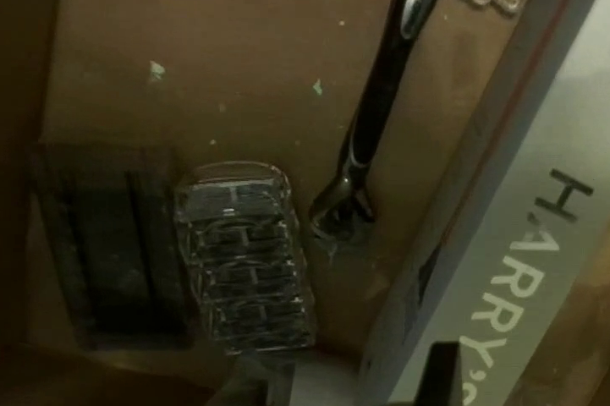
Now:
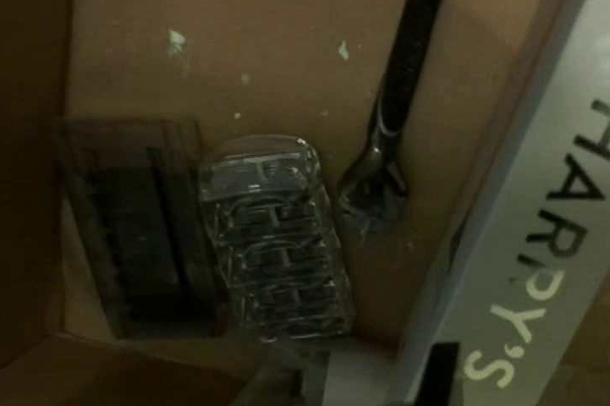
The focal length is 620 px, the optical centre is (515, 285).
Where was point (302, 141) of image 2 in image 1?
[275, 168]
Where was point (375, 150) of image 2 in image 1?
[345, 180]
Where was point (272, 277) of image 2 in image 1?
[241, 293]
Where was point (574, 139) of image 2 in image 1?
[535, 201]
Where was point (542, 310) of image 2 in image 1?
[504, 340]
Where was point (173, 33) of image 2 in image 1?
[153, 64]
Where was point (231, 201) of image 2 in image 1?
[205, 223]
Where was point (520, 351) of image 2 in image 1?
[483, 375]
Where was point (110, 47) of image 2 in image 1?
[89, 73]
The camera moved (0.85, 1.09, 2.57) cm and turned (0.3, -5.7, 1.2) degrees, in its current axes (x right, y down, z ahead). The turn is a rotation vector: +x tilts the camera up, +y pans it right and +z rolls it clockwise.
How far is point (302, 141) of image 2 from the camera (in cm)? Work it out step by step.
In image 1: (275, 168)
Lens distortion: small
With the camera's turn undone = (275, 168) rotated by (-0.3, 5.7, -1.2) degrees = (341, 179)
Shift in x = 341 - 302 = 39 px
Pixels from centre = 341 - 515 = -174 px
Depth = (focal length * move right - pixels from centre * move ahead) / shift = (620 * 0.85 - (-174) * 2.57) / 39 = (527 - (-447.18)) / 39 = 974.18 / 39 = 25.0 cm
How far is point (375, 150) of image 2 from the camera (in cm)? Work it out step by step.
In image 1: (345, 180)
Lens distortion: small
With the camera's turn undone = (345, 180) rotated by (-0.3, 5.7, -1.2) degrees = (408, 188)
Shift in y = 188 - 150 = 38 px
Pixels from centre = 188 - 285 = -97 px
Depth = (focal length * move down - pixels from centre * move ahead) / shift = (620 * 1.09 - (-97) * 2.57) / 38 = (675.8 - (-249.29)) / 38 = 925.09 / 38 = 24.3 cm
